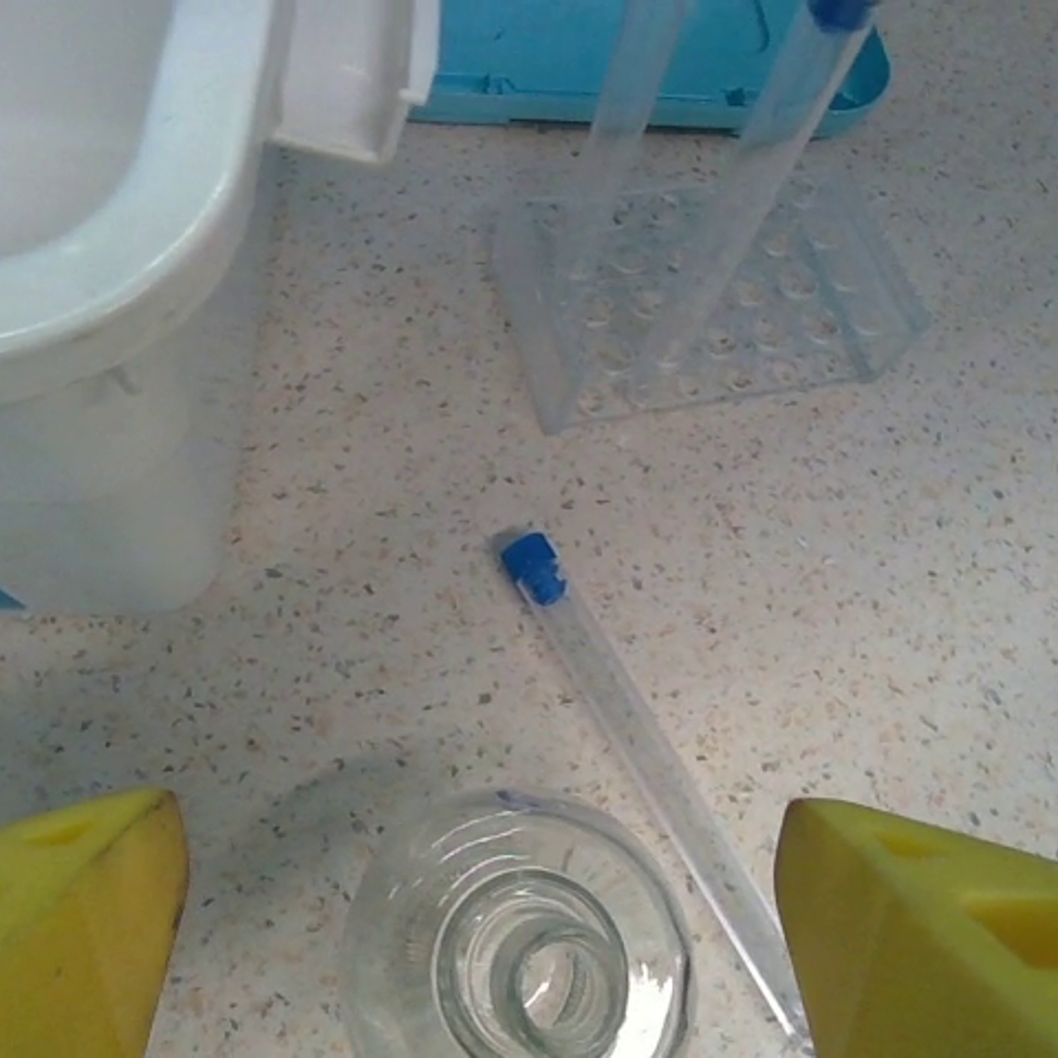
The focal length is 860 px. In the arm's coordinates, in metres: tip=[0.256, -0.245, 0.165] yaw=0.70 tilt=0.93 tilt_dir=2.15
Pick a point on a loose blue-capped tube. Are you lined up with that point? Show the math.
Loose blue-capped tube: at (644, 752)
Going straight down, the gripper lands at: (405, 889)
Offset right in the picture ~ 0.070 m
Offset up in the picture ~ 0.038 m
Picture right, in the arm's axes = (cos(yaw), sin(yaw)) = (cos(0.70), sin(0.70)) = (0.765, 0.644)
Picture up, in the arm's axes = (-sin(yaw), cos(yaw)) = (-0.644, 0.765)
Move = offset right * picture right + offset up * picture up = 0.070 * (0.765, 0.644) + 0.038 * (-0.644, 0.765) = (0.029, 0.074) m
Target = tip + move = (0.256, -0.245) + (0.029, 0.074) = (0.285, -0.171) m
Length of the move = sqrt(0.029**2 + 0.074**2) = 0.079 m
Lined up (within 0.02 m)? 0.079 >= 0.02, so no
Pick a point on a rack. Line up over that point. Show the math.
Rack: at (710, 300)
Going straight down, the gripper lands at: (405, 889)
Offset right in the picture ~ 0.084 m
Offset up in the picture ~ 0.162 m
Picture right, in the arm's axes = (cos(yaw), sin(yaw)) = (cos(0.70), sin(0.70)) = (0.765, 0.644)
Picture up, in the arm's axes = (-sin(yaw), cos(yaw)) = (-0.644, 0.765)
Move = offset right * picture right + offset up * picture up = 0.084 * (0.765, 0.644) + 0.162 * (-0.644, 0.765) = (-0.040, 0.178) m
Target = tip + move = (0.256, -0.245) + (-0.040, 0.178) = (0.216, -0.067) m
Length of the move = sqrt((-0.040)**2 + 0.178**2) = 0.182 m
Already lined up (within 0.02 m)? 0.182 >= 0.02, so no
